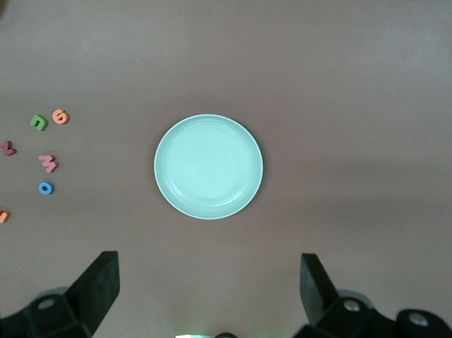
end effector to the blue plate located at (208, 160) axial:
41.9 centimeters.
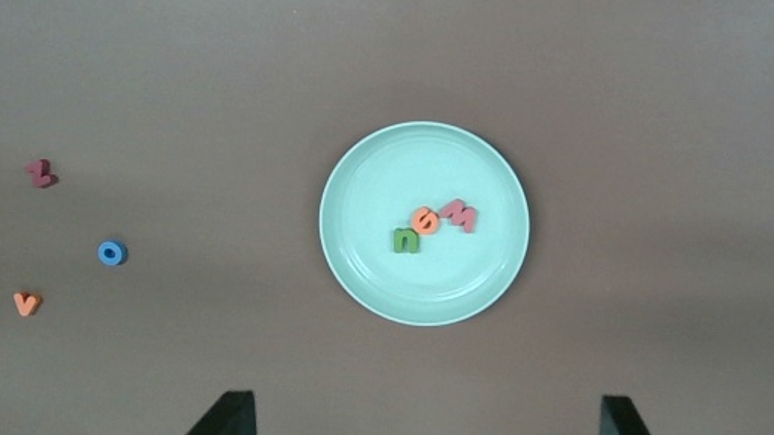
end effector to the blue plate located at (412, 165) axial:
40.4 centimeters.
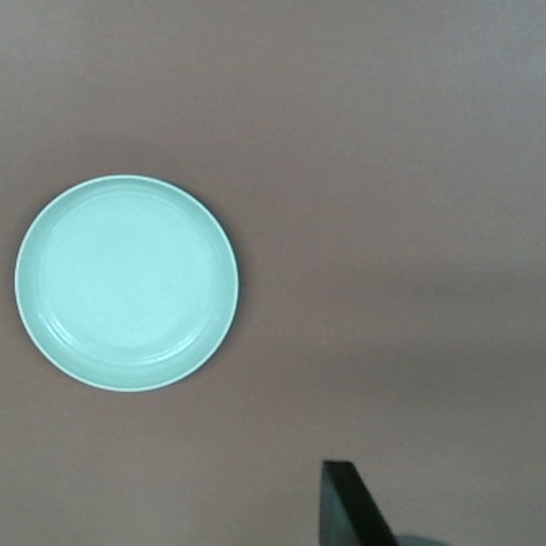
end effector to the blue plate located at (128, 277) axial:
41.9 centimeters.
